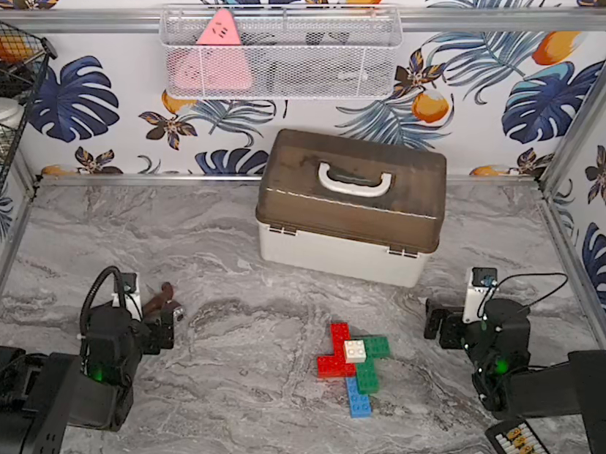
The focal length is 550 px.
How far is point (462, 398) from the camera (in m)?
0.917
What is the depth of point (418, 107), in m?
1.127
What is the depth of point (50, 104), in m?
1.122
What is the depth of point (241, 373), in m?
0.948
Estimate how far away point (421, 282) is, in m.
1.050
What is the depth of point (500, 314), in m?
0.761
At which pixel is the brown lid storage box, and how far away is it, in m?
(328, 207), 0.928 m
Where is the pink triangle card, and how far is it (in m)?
(218, 61), 0.911 m
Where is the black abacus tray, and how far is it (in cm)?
(519, 444), 85.1 cm
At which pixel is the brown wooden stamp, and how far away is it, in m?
(156, 303), 1.005 m
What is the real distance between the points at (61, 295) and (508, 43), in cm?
96.1
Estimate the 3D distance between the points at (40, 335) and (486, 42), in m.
0.980
